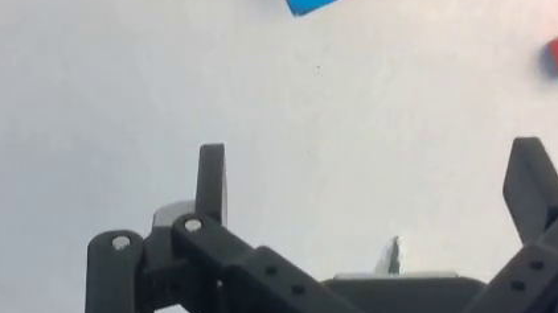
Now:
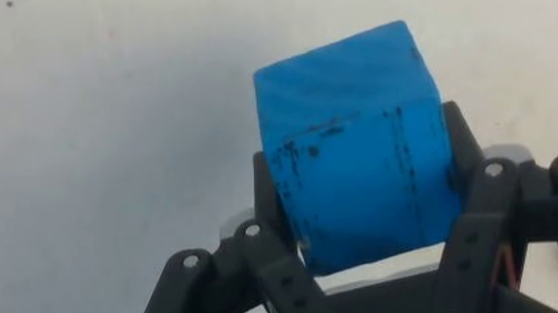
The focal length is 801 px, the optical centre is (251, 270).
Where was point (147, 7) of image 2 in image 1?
out of view
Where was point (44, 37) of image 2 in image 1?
out of view
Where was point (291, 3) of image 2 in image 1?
out of view
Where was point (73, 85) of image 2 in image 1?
out of view
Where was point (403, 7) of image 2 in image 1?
out of view
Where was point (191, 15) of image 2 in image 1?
out of view
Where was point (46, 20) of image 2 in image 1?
out of view
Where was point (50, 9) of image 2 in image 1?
out of view
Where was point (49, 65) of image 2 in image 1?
out of view
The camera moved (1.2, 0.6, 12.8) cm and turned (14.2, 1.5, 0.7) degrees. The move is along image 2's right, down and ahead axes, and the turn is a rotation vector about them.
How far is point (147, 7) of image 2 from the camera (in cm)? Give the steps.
Same point in image 1: out of view, so can't triangulate
Depth ≈ 34.2 cm
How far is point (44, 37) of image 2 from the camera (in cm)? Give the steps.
Same point in image 1: out of view, so can't triangulate
Depth ≈ 34.7 cm
